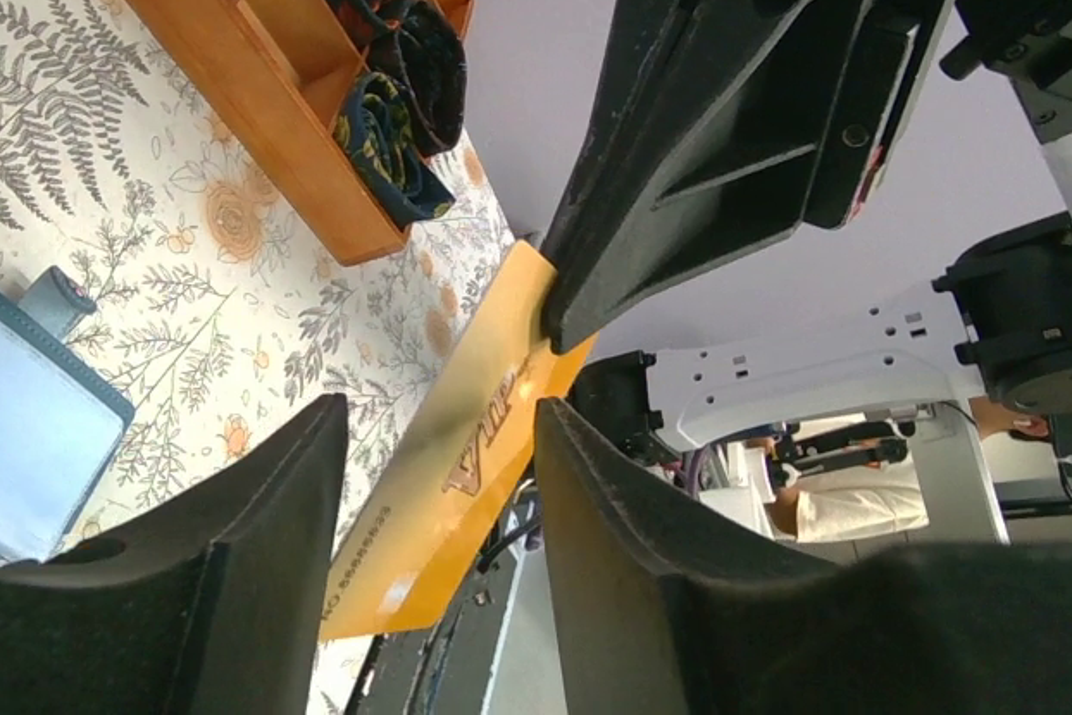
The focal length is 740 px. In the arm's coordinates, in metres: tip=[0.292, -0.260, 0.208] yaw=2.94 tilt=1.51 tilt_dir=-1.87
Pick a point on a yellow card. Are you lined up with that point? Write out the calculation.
Yellow card: pixel (466, 448)
Where the gripper would land, going straight down: (441, 402)
Error right in the image: about 0.010 m
Error up in the image: about -0.006 m
Image right, in the arm's axes = (cos(yaw), sin(yaw)) = (cos(2.94), sin(2.94)) = (-0.980, 0.200)
Image up, in the arm's axes = (-sin(yaw), cos(yaw)) = (-0.200, -0.980)
Move = error right * image right + error up * image up = 0.010 * (-0.980, 0.200) + (-0.006) * (-0.200, -0.980) = (-0.009, 0.008) m
New position = tip + move = (0.292, -0.260) + (-0.009, 0.008) = (0.283, -0.252) m
Length of the move = sqrt((-0.009)^2 + 0.008^2) = 0.012 m
Lined up (within 0.02 m)? 0.012 < 0.02, so yes
